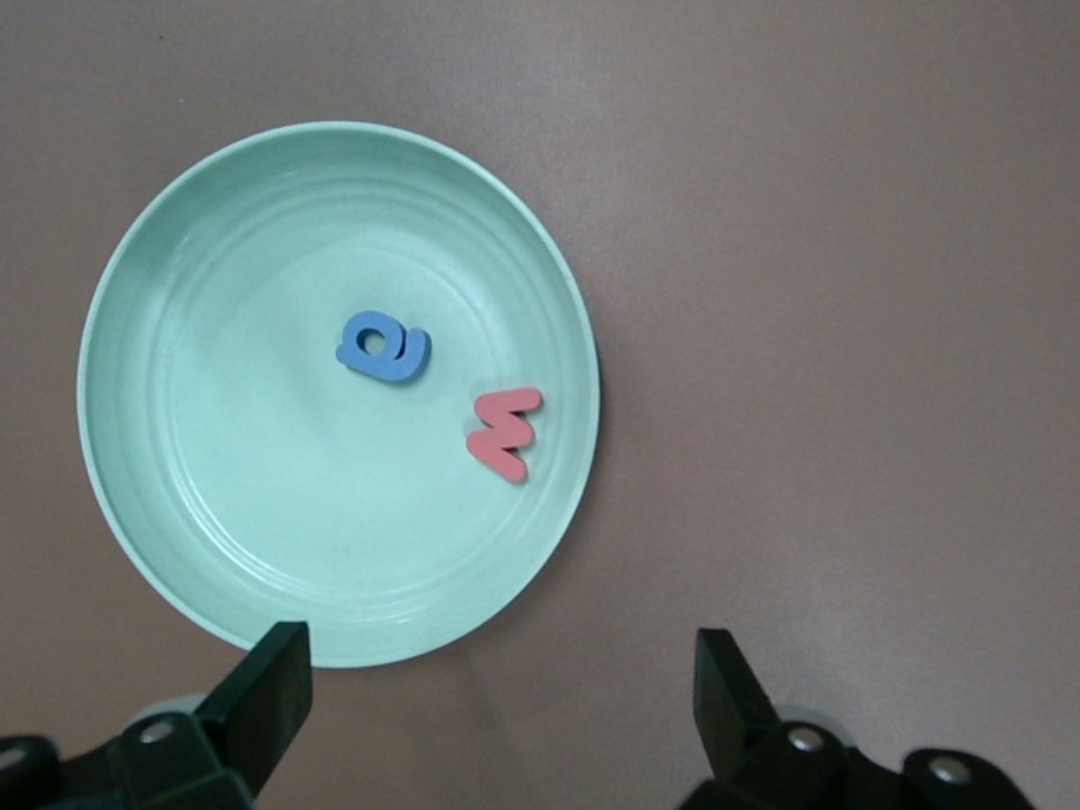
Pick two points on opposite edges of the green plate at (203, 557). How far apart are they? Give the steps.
Actual size ≈ 19.7 cm
Edges: (85, 330), (592, 456)
Size in the image = sqrt((592 - 85)^2 + (456 - 330)^2) = 522 px
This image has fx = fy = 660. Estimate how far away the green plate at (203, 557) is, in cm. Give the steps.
Distance from the camera = focal length * actual size / size in the image = 660 * 19.7 / 522 = 24.9 cm
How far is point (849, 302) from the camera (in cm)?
24.5
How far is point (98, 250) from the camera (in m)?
0.276
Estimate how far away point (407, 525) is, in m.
0.258
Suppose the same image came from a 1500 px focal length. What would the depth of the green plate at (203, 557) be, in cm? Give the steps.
Distance from the camera = focal length * actual size / size in the image = 1500 * 19.7 / 522 = 56.6 cm
